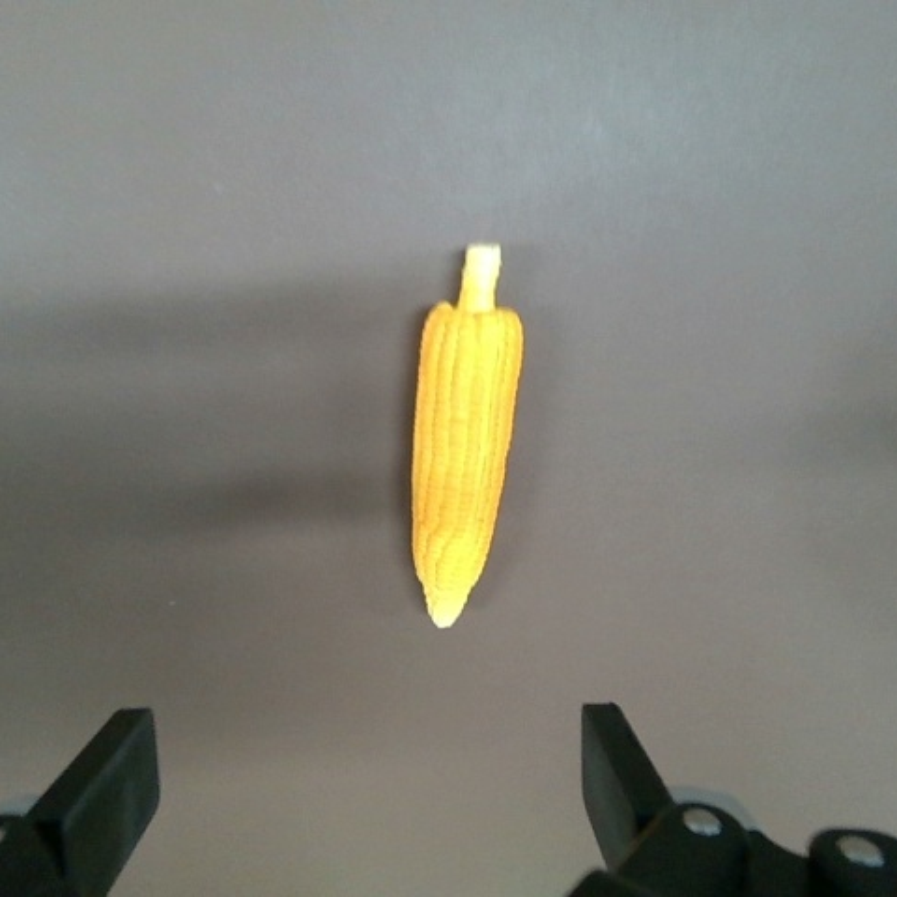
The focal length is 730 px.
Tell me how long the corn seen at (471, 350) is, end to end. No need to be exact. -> 0.21m
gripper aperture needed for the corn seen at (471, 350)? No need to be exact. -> 0.05m
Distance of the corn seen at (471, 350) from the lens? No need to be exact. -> 0.34m
